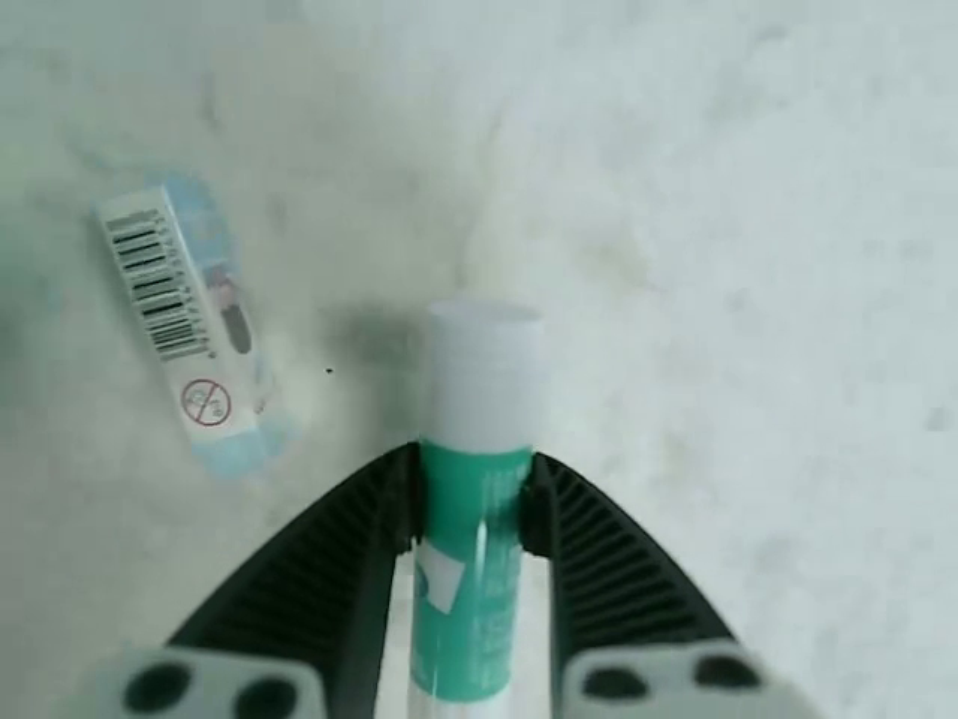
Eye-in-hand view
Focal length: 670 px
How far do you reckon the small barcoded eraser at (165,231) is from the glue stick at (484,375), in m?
0.07 metres

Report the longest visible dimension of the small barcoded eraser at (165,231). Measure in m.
0.06 metres

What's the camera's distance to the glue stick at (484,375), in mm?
116 millimetres

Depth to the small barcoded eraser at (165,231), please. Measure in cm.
13 centimetres

